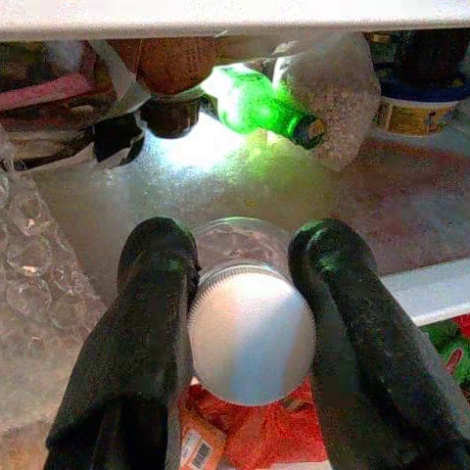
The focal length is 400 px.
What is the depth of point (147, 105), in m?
0.370
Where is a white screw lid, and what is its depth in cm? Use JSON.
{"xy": [251, 325], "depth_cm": 7.8}
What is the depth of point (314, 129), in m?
0.358
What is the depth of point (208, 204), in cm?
32.0
